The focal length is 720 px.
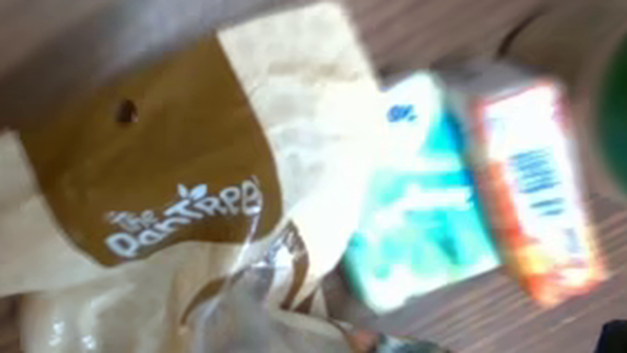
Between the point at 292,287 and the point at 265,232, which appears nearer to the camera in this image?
the point at 265,232

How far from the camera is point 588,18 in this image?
0.289 metres

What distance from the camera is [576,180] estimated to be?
0.772 ft

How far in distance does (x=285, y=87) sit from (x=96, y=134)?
0.191ft

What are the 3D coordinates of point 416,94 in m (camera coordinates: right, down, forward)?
(0.034, -0.028, 0.245)

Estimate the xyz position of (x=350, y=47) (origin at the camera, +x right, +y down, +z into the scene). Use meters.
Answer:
(0.011, -0.041, 0.228)

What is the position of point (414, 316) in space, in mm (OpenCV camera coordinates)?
(38, 53, 294)

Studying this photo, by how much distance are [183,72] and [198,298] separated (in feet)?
0.250

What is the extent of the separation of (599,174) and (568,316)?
0.099 meters

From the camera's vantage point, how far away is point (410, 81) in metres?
0.246

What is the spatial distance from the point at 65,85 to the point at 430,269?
14.1 centimetres

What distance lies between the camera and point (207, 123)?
20.9cm

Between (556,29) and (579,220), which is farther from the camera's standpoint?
(556,29)

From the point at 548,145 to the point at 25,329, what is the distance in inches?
7.19

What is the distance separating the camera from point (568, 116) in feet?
0.775

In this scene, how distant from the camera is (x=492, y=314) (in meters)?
0.304

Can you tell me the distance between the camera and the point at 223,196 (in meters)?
0.210

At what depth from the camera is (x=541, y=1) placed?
282mm

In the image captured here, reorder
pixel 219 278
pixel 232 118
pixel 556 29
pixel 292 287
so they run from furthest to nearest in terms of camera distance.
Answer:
pixel 556 29, pixel 292 287, pixel 219 278, pixel 232 118

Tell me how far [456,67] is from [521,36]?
3.1 cm

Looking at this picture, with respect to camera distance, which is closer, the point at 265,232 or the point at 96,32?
the point at 265,232

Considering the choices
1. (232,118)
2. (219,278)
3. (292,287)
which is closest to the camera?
(232,118)

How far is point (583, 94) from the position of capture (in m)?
0.232
